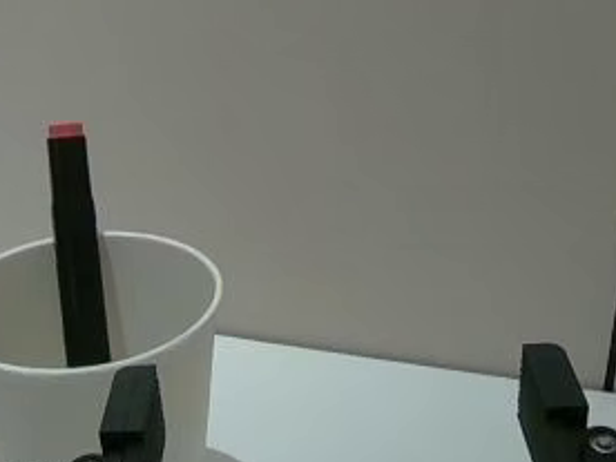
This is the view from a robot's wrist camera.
> From the camera's point of view, is the point at [351, 324] or the point at [32, 306] farther away?
[1] the point at [351, 324]
[2] the point at [32, 306]
1
> Going by depth from the camera, is the point at [1, 440] the nearer one relative to the point at [266, 141]?
[1] Yes
[2] No
1
> What's the distance to the point at [454, 146] from the camera position?
[1] 20.6 centimetres
[2] 40.2 centimetres
2
> camera to the point at [324, 188] distance pls
[1] 5.3 centimetres
[2] 42.8 centimetres
[3] 10.6 centimetres
[4] 21.3 centimetres
2
